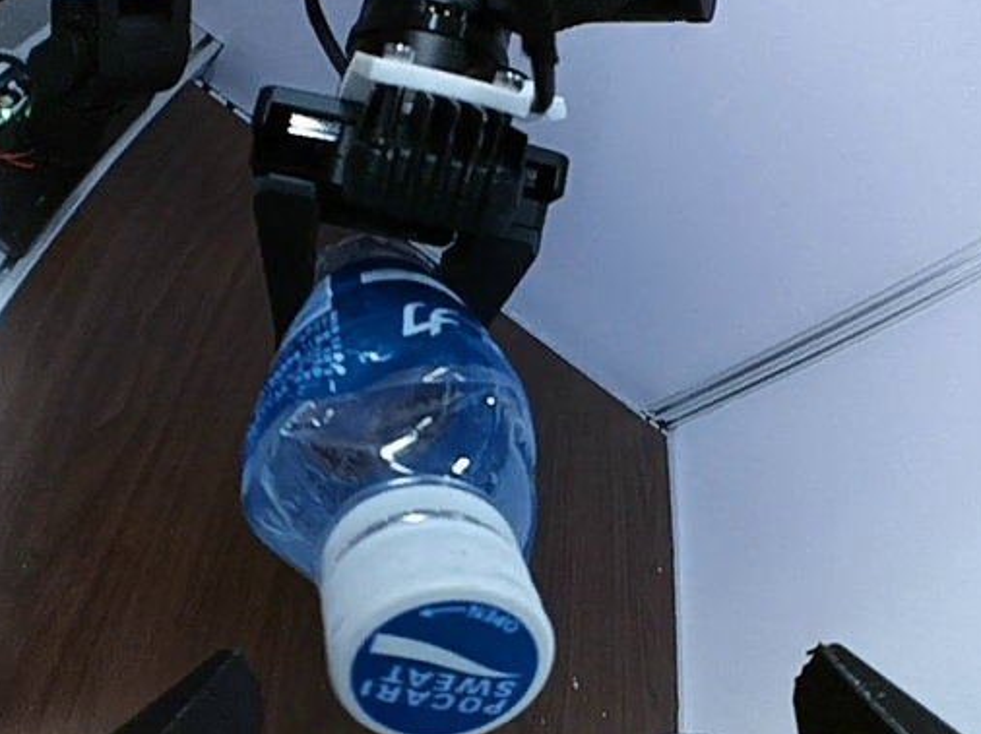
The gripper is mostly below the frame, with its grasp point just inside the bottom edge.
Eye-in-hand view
Prompt: What's the distance between the gripper's fingertips and the cap at pixel (441, 636) (inches)? Leave out the unit.
Response: 1.2

Prompt: Sideways and up-down adjustment to point the claw at the bottle at pixel (388, 446) (inches)?
Response: left by 0.9, then up by 1.2

Prompt: Along the gripper's forward direction, how far do the fingertips have left to the bottle at pixel (388, 446) (inches)? Leave out the unit.
Response: 1.0

